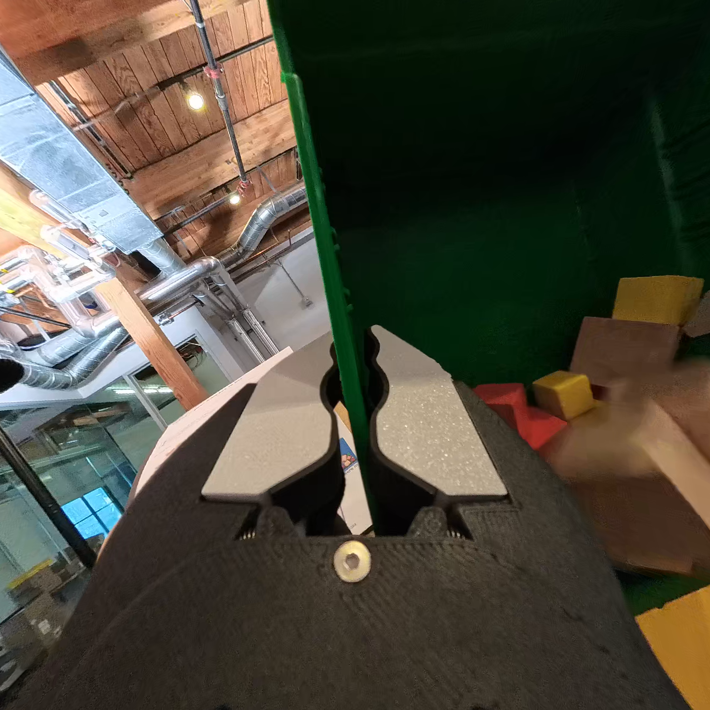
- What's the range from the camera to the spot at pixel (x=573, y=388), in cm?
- Around 16.3 centimeters.
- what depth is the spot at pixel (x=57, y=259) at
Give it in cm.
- Around 230.2 centimeters.
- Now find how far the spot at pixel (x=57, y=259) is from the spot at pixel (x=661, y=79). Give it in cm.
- Around 331.5 centimeters.
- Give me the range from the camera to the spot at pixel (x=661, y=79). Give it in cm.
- Around 15.6 centimeters.
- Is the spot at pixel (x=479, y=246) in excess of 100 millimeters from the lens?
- Yes.
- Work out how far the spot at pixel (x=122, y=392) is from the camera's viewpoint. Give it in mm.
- Around 4069 millimeters.
